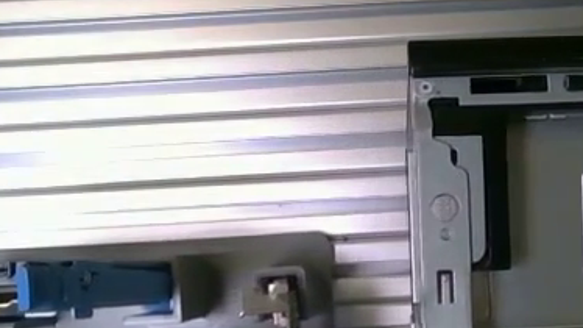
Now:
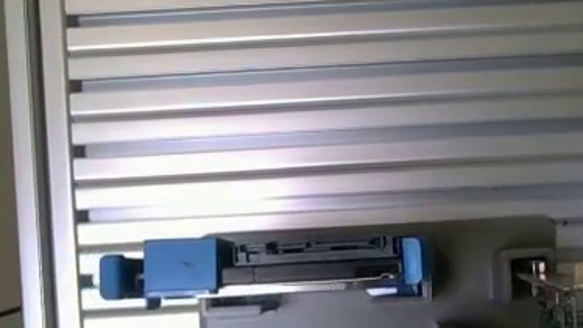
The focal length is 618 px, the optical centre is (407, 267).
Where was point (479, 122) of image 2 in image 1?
[256, 140]
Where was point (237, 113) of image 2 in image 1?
[18, 131]
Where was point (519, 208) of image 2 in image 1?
[296, 225]
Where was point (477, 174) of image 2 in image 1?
[254, 191]
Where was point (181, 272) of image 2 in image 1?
out of view
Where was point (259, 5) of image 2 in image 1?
[39, 24]
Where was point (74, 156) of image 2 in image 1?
out of view
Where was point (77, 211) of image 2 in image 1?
out of view
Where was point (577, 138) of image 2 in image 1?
[354, 155]
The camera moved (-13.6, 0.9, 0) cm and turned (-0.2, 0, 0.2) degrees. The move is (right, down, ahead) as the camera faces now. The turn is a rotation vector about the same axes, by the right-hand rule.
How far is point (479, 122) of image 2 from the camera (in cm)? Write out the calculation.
Match in image 1: (256, 140)
Lens distortion: small
Without the rotation = (256, 140) rotated by (0.2, 0, -0.2) degrees = (255, 138)
Parallax in x = 255 − 479 = -224 px
Pixels from centre = 255 − 407 = -152 px
Depth = (focal length × move right − pixels from centre × move ahead) ÷ parallax = (618 × (-13.6) − (-152) × 0) ÷ (-224) = (-8404.8 − 0) ÷ (-224) = -8404.8 ÷ (-224) = 37.5 cm
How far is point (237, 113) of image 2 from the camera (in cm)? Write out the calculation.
Match in image 1: (18, 131)
Lens distortion: too large to triangulate
Estimated depth ≈ 37.2 cm
